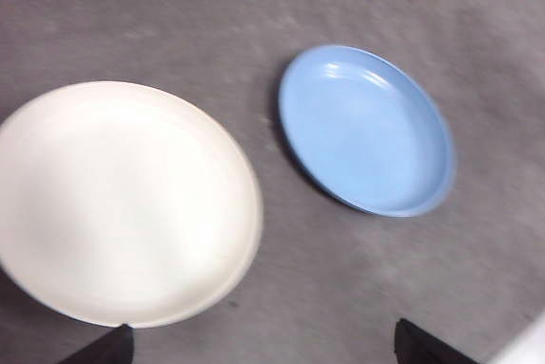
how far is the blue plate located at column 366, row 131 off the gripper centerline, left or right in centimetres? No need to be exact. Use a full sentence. I need to move sideways to line up with the blue plate located at column 366, row 131, and the move is 11 centimeters right.
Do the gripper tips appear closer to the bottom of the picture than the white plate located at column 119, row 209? Yes.
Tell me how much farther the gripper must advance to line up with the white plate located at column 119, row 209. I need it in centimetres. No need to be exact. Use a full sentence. The white plate located at column 119, row 209 lies ahead of the gripper tips, along the gripper axis, by 22 centimeters.
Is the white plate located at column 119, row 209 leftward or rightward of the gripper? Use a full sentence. With the gripper as reference, the white plate located at column 119, row 209 sits to the left.
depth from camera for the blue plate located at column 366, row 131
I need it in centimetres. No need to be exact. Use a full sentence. Judging by eye, the blue plate located at column 366, row 131 is 47 centimeters from the camera.
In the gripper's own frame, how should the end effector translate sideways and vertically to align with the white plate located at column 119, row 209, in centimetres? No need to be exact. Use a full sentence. Aligning the claw with the white plate located at column 119, row 209 in gripper coordinates takes 12 centimeters left and 4 centimeters down.
